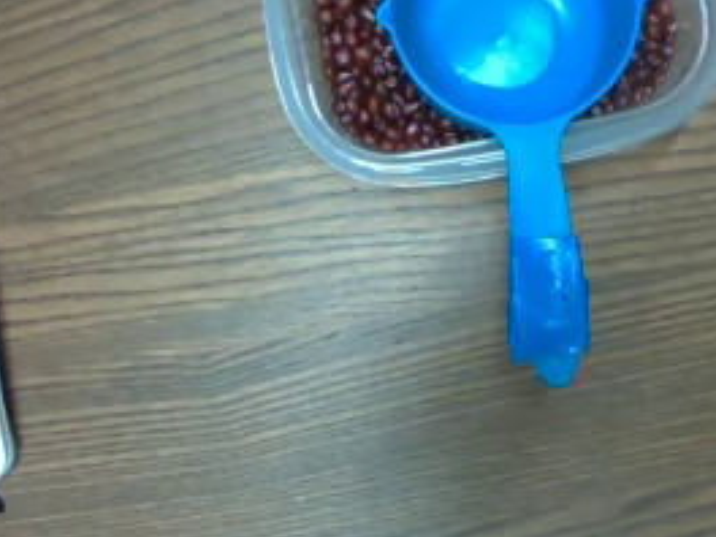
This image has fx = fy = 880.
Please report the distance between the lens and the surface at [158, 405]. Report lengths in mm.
Approximately 388 mm
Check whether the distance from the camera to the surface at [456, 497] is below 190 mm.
No
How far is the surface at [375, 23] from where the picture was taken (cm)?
Approximately 32.5 cm
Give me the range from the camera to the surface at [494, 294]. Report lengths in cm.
Approximately 37.1 cm
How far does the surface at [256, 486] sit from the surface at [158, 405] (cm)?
Approximately 5.5 cm
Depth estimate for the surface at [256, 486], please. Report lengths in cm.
Approximately 38.5 cm
